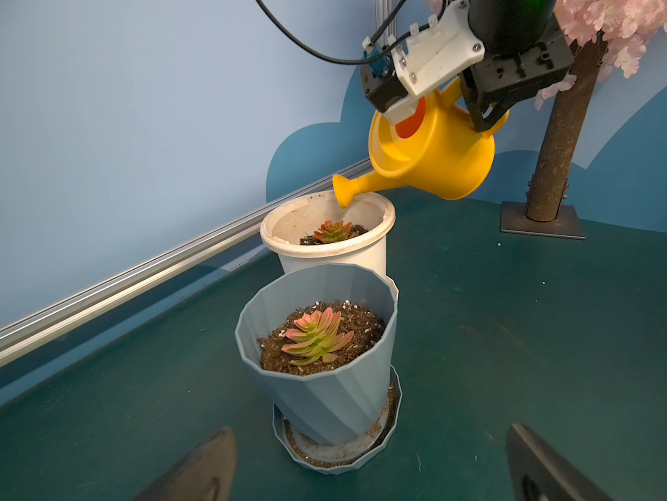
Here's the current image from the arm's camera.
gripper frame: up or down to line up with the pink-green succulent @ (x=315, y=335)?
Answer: down
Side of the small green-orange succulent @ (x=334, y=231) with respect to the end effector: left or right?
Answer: left
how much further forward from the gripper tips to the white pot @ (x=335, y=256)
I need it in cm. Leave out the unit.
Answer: 20.9
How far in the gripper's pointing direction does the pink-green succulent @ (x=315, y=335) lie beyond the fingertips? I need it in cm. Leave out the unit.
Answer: 13.3
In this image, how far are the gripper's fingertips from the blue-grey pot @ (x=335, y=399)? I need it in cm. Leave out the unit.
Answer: 11.3
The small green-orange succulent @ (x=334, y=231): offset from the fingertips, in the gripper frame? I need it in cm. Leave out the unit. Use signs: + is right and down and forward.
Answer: [-4.7, 3.2, 27.7]
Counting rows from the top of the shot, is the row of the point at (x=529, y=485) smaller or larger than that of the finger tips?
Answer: larger
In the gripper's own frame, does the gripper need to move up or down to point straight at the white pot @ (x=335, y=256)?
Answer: down
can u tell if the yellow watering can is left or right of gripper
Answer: right
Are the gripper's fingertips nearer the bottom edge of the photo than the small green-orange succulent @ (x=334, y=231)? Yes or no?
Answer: yes
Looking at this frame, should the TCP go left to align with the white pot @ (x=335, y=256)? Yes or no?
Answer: yes
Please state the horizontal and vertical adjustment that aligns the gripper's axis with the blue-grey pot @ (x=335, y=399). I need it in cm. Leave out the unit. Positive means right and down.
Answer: [-2.6, 7.9]
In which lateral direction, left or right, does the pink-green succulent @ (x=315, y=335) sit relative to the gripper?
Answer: left
